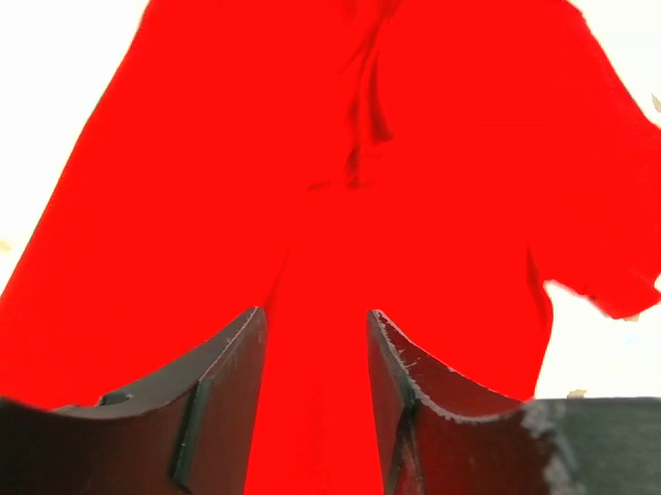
For this image, determine the depth of the point at [608, 243]. (Unit: m) Answer in JSON.

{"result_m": 0.296}

The point at [275, 278] vs the point at [401, 366]: is the first one farther from the camera? Answer in JSON.

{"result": true}

The point at [555, 59] — depth in m? Answer in JSON.

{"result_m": 0.303}

Estimate the true distance between the point at [275, 278] and the point at [608, 243]. (Unit: m) Answer in JSON.

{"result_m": 0.246}

Tell me the distance from the camera to the point at [75, 458]. (Unit: m) Answer in JSON.

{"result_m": 0.044}

What is the true 3D distance from the point at [401, 366] to the point at [354, 17] in m? Answer in JSON.

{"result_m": 0.255}

